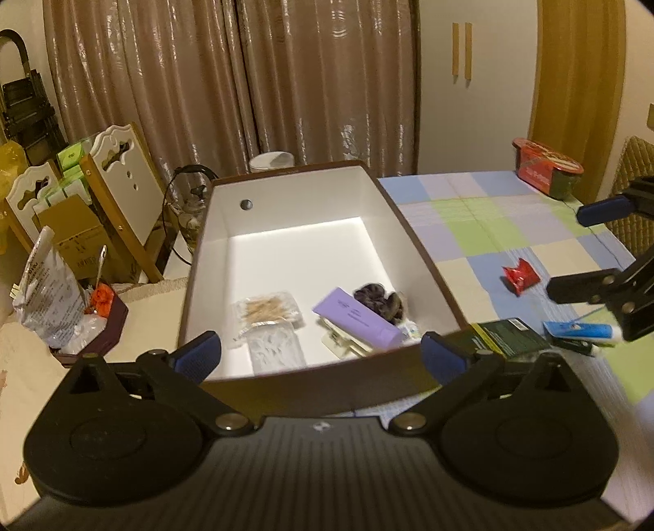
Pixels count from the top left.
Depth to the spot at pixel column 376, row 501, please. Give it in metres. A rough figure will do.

It's 0.04 m away.

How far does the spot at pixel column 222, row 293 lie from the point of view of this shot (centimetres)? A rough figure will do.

Its depth is about 42 cm.

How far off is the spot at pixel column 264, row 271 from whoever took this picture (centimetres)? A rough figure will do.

About 46 cm from the camera.

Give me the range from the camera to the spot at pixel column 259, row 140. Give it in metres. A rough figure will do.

The camera is 1.39 m from the spot at pixel column 259, row 140.

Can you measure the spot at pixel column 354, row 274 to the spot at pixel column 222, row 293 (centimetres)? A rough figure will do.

Approximately 19 cm.

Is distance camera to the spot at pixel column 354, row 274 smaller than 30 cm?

No.

